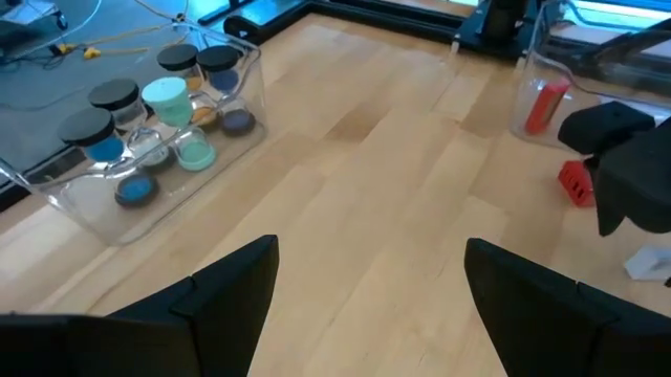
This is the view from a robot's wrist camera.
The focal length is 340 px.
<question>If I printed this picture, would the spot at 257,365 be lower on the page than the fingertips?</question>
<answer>Yes.</answer>
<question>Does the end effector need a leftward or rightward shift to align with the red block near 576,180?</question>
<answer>right</answer>
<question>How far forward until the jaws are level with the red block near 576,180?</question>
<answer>Looks like 23.7 centimeters.</answer>
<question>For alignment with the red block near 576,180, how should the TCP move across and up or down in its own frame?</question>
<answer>It's 23.6 centimeters right and 5.3 centimeters down in the gripper's frame.</answer>
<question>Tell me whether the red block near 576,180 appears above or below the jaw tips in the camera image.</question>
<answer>The red block near 576,180 appears above the jaw tips in the camera image.</answer>
